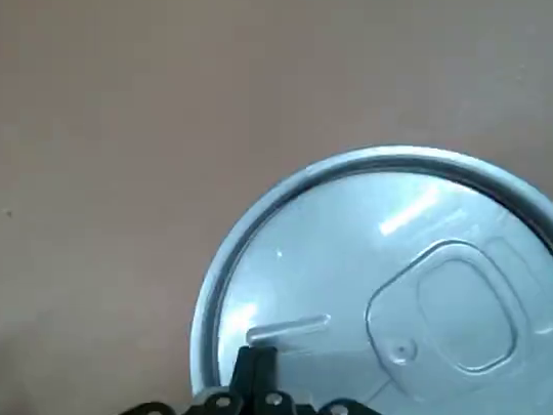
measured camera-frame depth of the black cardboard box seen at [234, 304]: no black cardboard box in view
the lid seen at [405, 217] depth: 171 mm
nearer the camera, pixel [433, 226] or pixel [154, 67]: pixel [433, 226]
